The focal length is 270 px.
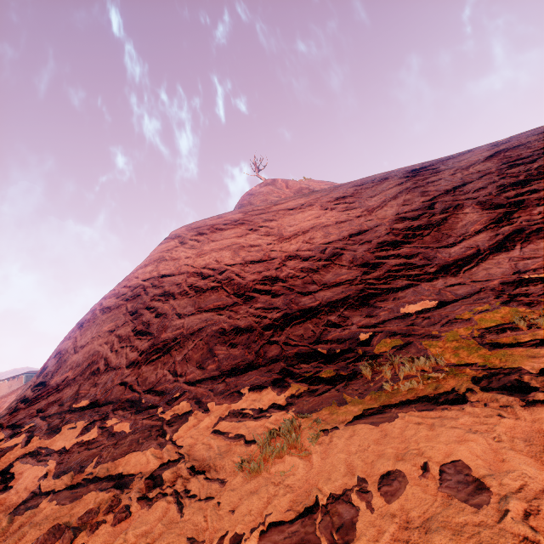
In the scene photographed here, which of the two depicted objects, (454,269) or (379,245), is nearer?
(454,269)

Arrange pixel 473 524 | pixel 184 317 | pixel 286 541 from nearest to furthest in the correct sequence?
1. pixel 473 524
2. pixel 286 541
3. pixel 184 317

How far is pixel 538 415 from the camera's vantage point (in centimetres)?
170

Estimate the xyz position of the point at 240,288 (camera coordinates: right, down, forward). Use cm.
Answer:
(-80, 43, 699)

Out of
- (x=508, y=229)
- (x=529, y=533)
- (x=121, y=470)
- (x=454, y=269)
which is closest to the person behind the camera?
(x=529, y=533)

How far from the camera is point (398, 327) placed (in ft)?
12.3

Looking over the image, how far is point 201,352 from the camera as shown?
16.9ft

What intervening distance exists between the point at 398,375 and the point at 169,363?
411cm

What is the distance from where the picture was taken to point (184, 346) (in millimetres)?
5465

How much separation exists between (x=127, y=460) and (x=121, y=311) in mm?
5496

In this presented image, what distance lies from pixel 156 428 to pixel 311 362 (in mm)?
2204

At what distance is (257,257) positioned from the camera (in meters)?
8.48

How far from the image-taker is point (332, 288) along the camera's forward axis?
5.76 meters

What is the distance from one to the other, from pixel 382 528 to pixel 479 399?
126cm

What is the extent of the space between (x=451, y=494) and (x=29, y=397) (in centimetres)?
849

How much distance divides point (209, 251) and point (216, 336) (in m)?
5.03

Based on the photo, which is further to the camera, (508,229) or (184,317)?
(184,317)

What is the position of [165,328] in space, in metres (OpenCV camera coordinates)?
(-2.45, 1.30, 6.25)

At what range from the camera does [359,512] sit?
4.78ft

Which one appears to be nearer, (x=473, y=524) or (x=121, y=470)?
(x=473, y=524)

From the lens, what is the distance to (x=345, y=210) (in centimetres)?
942

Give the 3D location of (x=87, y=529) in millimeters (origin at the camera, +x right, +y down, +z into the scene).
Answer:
(-1390, 1942, 2055)

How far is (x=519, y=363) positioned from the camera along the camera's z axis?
225cm
